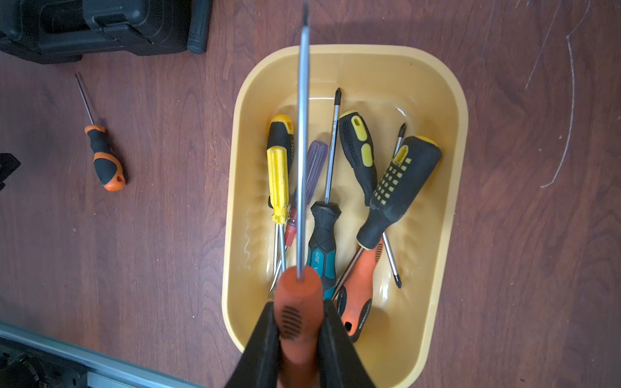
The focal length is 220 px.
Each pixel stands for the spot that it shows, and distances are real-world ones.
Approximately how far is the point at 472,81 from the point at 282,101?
0.569 ft

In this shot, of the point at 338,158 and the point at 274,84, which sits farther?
the point at 338,158

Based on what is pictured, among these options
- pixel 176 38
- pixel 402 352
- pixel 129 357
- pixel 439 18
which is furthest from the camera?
pixel 129 357

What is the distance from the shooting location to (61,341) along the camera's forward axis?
1.093 feet

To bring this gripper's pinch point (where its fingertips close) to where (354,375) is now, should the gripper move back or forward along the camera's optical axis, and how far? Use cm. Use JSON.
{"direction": "back", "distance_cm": 4.3}

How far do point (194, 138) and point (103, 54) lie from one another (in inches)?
6.32

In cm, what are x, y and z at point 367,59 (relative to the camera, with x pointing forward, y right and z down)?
(15.8, 5.0, -8.8)

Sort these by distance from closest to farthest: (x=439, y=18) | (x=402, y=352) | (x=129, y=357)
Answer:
(x=402, y=352) → (x=439, y=18) → (x=129, y=357)

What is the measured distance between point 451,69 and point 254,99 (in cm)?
17.9

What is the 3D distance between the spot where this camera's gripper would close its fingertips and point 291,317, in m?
0.029

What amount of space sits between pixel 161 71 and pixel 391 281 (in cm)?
33.6

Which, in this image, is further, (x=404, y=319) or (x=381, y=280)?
(x=381, y=280)

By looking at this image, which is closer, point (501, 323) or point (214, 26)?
point (501, 323)

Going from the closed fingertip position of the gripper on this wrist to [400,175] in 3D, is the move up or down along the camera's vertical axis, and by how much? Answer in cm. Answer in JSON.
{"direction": "up", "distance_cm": 6.1}

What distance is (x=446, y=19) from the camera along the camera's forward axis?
19.5 centimetres

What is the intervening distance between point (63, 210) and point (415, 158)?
1.463 ft

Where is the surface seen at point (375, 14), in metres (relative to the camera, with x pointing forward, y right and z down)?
(0.206, 0.072, -0.156)

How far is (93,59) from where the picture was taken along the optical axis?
10.90 inches

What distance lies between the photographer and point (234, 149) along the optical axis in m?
0.174

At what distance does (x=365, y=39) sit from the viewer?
0.210m

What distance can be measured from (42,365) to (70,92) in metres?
0.390

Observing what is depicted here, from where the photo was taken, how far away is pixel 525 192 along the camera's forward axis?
194mm

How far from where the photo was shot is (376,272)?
220 millimetres

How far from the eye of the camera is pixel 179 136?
0.260 metres

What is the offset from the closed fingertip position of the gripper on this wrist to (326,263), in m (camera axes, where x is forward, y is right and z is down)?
(0.109, 0.024, 0.013)

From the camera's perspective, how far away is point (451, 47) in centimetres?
19.6

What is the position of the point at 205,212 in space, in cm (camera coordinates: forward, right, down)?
(26.2, -11.3, 2.5)
